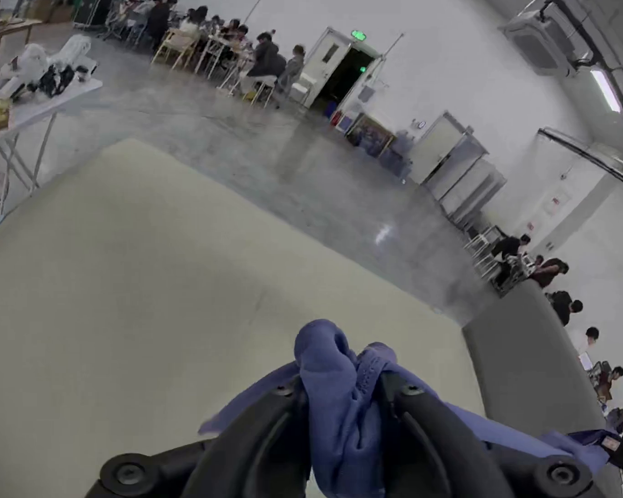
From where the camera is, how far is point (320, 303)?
2.849 feet

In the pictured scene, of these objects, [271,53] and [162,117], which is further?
[271,53]

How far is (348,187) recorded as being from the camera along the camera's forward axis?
11.023 ft

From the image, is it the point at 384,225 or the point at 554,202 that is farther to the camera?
the point at 554,202

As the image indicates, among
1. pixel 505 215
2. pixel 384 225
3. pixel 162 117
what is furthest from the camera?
pixel 505 215

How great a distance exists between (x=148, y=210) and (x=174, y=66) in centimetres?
445.7

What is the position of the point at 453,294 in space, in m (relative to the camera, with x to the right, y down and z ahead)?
(1.751, 0.555, 2.843)

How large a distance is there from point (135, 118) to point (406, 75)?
5.672 meters

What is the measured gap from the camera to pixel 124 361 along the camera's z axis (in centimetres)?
43.1

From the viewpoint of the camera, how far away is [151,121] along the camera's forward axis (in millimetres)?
1965

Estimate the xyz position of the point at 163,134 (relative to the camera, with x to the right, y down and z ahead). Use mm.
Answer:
(-1322, -1005, 1929)

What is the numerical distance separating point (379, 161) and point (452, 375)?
17.980 ft

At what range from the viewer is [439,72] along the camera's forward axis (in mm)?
4700

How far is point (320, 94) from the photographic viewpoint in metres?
5.889

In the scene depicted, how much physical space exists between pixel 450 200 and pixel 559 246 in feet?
12.066

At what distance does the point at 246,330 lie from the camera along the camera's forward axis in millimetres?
655

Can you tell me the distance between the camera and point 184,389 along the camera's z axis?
46.6cm

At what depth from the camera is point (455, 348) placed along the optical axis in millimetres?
1103

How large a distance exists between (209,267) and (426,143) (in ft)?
21.697

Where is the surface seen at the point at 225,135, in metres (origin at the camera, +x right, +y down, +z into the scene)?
(-0.933, -1.205, 2.525)

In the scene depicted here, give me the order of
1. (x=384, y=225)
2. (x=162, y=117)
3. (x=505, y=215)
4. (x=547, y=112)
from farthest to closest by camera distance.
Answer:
(x=505, y=215) > (x=547, y=112) > (x=384, y=225) > (x=162, y=117)

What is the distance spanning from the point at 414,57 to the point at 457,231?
4382 mm
